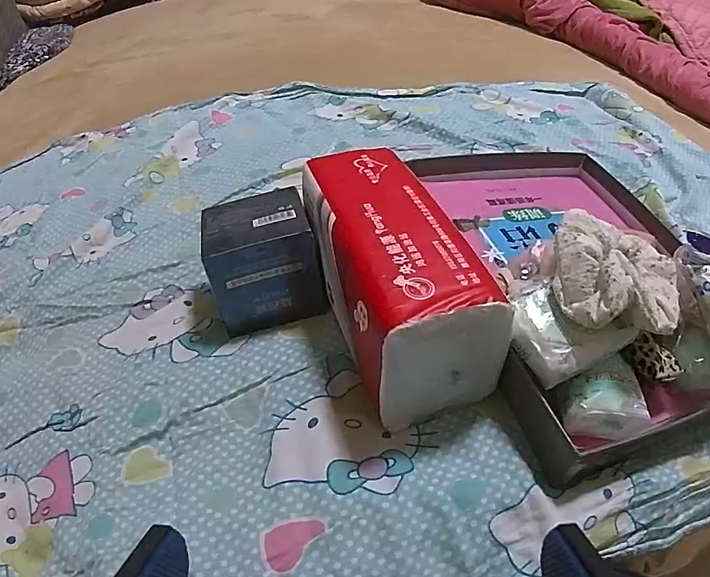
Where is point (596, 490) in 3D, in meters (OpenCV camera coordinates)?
(0.141, 0.111, 0.246)

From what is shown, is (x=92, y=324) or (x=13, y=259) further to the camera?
(x=13, y=259)

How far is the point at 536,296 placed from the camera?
27.5cm

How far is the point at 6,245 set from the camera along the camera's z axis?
17.76 inches

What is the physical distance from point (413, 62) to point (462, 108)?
198 mm

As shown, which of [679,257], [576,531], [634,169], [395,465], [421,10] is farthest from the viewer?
[421,10]

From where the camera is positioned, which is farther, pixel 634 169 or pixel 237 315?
pixel 634 169

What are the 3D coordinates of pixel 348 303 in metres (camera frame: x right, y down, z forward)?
(-0.004, 0.008, 0.290)

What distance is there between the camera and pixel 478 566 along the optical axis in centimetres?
22.7

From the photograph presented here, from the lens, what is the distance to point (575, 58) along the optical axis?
0.888 meters

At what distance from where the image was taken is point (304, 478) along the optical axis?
26.0 centimetres

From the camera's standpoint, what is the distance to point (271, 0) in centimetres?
126.1

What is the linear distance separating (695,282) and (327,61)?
682 mm

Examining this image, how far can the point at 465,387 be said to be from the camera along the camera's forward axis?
0.286 metres

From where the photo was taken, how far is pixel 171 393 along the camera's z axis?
30.6 cm

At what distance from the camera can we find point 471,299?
0.246 m

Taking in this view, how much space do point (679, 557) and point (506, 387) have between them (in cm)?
18.8

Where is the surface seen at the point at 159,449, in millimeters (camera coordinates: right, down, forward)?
(-120, 93, 275)

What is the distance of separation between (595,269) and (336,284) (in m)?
0.156

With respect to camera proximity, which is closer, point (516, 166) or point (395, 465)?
point (395, 465)

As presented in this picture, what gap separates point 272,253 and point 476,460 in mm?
183

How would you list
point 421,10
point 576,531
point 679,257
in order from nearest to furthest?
point 576,531 → point 679,257 → point 421,10
